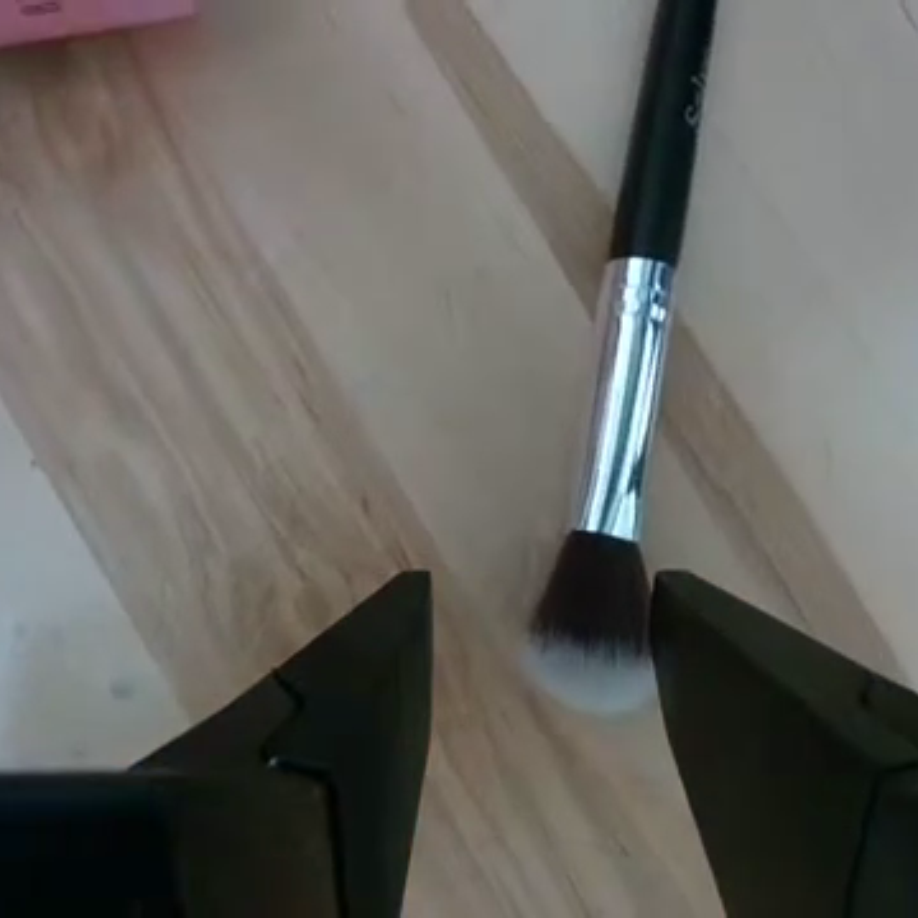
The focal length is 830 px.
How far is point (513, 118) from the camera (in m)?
0.148
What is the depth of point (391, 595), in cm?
9.6
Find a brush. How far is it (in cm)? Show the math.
Position in the image: (590, 623)
Edges: (587, 709), (646, 57)
Size in pixels = √((646 − 587)² + (709 − 57)²) = 655 px
Real size ≈ 11.7 cm
Depth = focal length × real size ÷ size in pixels = 830 × 11.7 ÷ 655 = 14.8 cm
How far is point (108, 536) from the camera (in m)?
0.129
